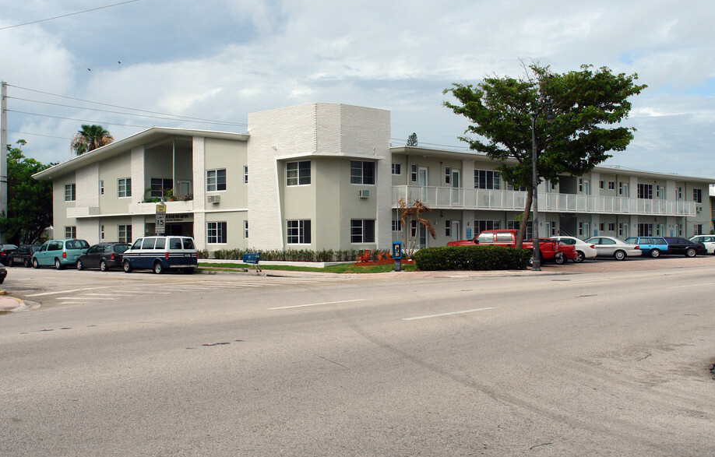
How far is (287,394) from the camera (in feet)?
22.5

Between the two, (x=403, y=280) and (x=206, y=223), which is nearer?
(x=403, y=280)

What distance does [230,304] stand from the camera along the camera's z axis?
16204mm

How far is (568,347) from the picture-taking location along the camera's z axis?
33.0 ft

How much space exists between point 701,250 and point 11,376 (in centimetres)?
5016

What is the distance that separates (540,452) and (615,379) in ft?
10.5

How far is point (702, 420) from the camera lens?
253 inches

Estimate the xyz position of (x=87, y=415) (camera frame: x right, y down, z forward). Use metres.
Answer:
(-2.36, 1.63, 6.01)

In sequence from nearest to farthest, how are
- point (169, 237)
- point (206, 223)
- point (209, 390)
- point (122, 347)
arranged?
1. point (209, 390)
2. point (122, 347)
3. point (169, 237)
4. point (206, 223)

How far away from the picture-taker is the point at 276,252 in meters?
36.0

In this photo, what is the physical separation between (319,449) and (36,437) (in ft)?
7.29

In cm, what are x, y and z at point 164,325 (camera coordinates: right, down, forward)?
(-343, 172, 1229)

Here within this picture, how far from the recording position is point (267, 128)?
3655 cm

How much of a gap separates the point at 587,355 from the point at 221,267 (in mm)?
27019

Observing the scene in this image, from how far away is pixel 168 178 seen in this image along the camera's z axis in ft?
144

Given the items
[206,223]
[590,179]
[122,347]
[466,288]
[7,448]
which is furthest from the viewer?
[590,179]

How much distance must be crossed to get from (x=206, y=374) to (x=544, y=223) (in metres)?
44.6

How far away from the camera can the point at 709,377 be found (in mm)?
8480

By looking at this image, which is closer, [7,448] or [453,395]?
[7,448]

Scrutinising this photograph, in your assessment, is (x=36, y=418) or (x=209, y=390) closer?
(x=36, y=418)

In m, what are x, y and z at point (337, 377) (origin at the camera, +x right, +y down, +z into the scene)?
(-0.22, 1.65, 7.73)

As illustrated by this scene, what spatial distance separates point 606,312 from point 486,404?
8.39 metres

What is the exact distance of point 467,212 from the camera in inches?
1670
